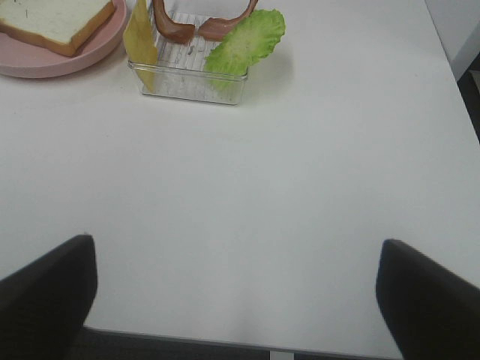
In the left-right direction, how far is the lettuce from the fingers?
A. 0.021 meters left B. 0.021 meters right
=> B
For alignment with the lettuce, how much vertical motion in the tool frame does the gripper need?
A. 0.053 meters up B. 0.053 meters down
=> A
